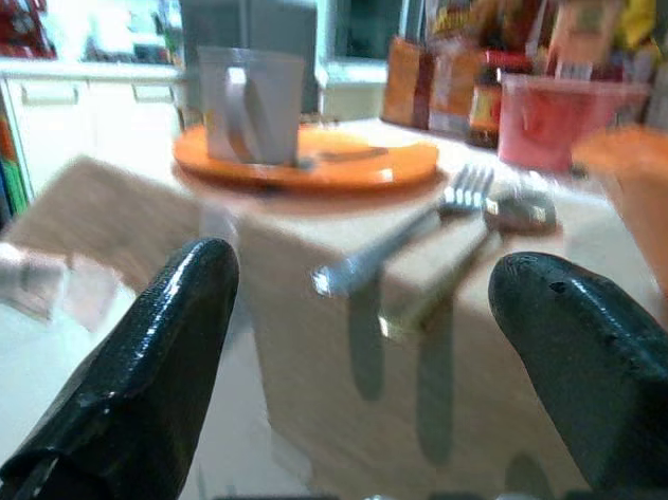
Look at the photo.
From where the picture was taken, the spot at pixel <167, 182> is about 0.30m away.
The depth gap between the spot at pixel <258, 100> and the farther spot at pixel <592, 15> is 0.09m.
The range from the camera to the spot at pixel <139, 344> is 0.06m.
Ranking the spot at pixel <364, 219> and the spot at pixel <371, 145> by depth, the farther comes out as the spot at pixel <371, 145>.
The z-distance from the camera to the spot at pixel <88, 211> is 0.37m.
